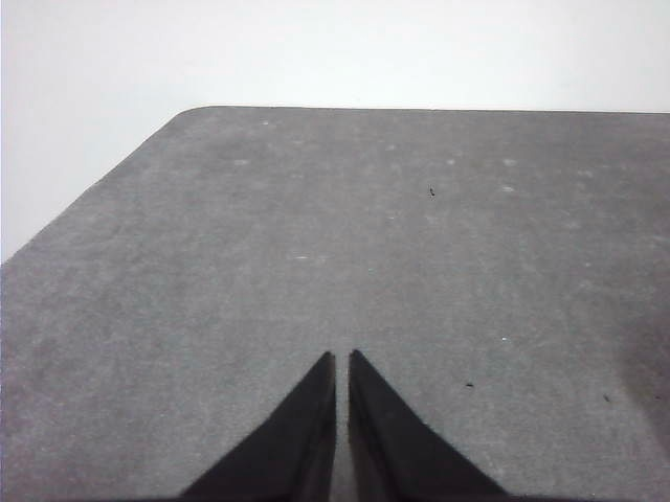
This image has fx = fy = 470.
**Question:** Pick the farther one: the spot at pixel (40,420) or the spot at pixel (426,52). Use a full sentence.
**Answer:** Of the spot at pixel (40,420) and the spot at pixel (426,52), the more remote from the camera is the spot at pixel (426,52).

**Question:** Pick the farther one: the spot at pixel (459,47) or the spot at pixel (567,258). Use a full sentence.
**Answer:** Of the spot at pixel (459,47) and the spot at pixel (567,258), the more remote from the camera is the spot at pixel (459,47).

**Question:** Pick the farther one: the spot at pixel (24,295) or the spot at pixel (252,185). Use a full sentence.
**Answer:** Of the spot at pixel (24,295) and the spot at pixel (252,185), the more remote from the camera is the spot at pixel (252,185).

